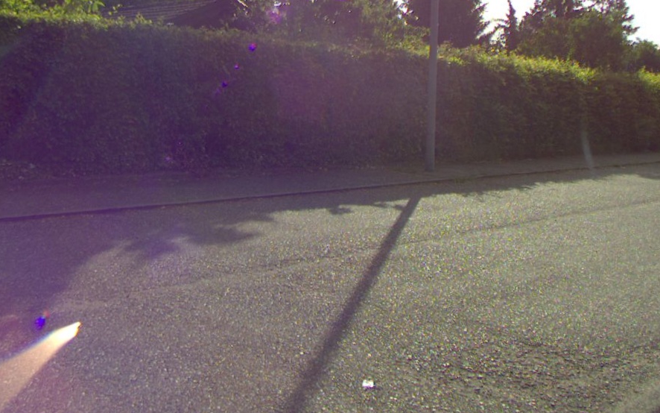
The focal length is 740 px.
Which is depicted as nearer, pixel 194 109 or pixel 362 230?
pixel 362 230

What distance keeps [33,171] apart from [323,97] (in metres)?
5.61

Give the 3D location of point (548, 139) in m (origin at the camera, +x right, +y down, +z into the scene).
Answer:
(5.21, -1.62, 19.29)

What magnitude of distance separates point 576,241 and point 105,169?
570 cm

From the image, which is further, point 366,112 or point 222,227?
point 366,112

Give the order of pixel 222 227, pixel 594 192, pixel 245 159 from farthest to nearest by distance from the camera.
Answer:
pixel 594 192, pixel 245 159, pixel 222 227

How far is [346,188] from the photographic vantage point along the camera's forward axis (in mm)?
10860

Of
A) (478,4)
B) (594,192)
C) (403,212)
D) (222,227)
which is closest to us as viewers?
(222,227)

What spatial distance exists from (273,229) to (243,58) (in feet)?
14.7

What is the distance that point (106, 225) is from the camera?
711 cm

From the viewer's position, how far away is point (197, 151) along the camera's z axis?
1103cm

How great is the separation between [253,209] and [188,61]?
296cm

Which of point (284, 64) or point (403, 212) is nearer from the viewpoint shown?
point (403, 212)

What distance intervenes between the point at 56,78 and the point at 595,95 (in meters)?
16.3

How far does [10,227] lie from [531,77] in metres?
14.2

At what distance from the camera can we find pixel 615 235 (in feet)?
29.2

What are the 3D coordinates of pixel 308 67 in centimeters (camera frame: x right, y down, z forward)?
(-36, -223, 1236)

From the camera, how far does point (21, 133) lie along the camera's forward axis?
28.4 ft

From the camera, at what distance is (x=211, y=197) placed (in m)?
8.98

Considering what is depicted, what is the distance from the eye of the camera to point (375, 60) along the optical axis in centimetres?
1373

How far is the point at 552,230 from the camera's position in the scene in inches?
354

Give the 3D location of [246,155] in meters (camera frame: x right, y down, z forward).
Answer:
(-1.32, -0.76, 11.62)

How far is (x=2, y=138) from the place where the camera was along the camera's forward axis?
859 cm
